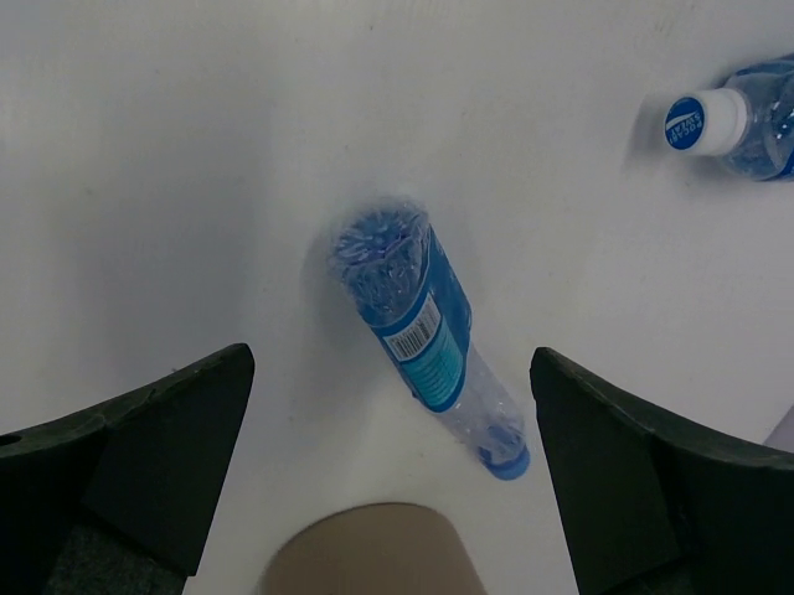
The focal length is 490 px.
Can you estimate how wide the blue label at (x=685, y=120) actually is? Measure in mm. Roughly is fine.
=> approximately 19mm
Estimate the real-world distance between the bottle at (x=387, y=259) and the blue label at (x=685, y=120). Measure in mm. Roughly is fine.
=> approximately 161mm
